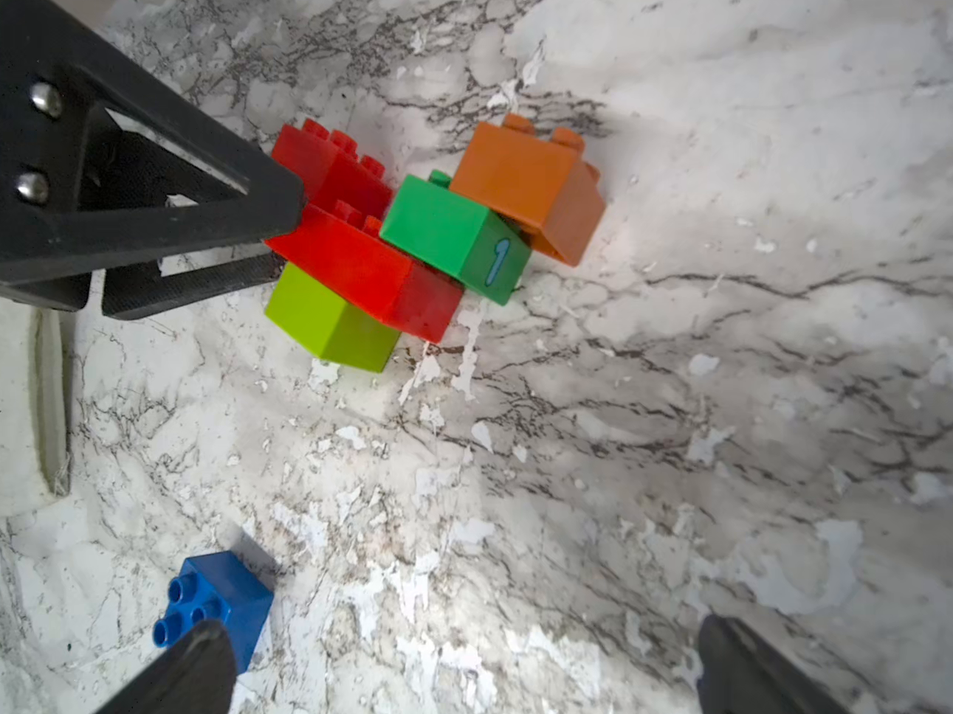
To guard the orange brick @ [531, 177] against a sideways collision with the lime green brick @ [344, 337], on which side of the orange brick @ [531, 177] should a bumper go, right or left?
left
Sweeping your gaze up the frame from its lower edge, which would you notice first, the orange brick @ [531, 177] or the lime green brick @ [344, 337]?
the lime green brick
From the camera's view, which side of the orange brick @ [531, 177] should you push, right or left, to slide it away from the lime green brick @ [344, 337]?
left
